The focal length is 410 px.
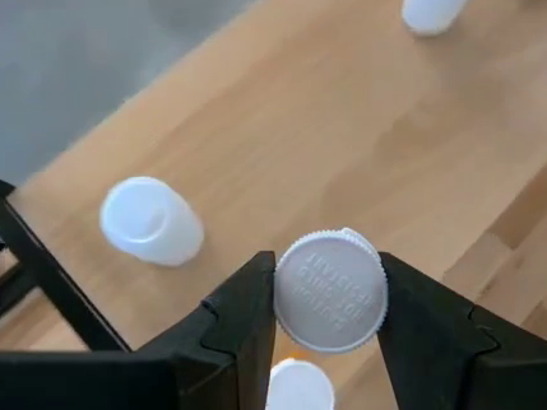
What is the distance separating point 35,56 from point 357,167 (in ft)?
4.760

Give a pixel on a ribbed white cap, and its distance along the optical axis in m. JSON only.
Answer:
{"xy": [328, 292], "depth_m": 0.092}

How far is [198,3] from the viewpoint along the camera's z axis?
4.544 ft

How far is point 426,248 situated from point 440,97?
0.302 ft

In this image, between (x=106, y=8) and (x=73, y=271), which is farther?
(x=106, y=8)

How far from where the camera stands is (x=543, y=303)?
0.355m

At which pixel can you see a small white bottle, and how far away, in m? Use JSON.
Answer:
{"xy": [149, 223], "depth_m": 0.167}

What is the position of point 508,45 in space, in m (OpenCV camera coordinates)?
(0.147, -0.100, 0.248)

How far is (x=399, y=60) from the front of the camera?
0.810 feet

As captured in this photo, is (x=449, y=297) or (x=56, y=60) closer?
(x=449, y=297)

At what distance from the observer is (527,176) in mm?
229

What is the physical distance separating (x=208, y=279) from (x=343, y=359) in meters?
0.081

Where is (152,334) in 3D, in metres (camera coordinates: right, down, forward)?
(-0.062, 0.066, 0.214)

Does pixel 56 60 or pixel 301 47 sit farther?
pixel 56 60

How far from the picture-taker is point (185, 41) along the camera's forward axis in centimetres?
135.1

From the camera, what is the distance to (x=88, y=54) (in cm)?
134.5

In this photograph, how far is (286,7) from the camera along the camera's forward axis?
25.7 cm

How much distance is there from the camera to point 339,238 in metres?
0.093

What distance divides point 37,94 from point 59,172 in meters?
1.288
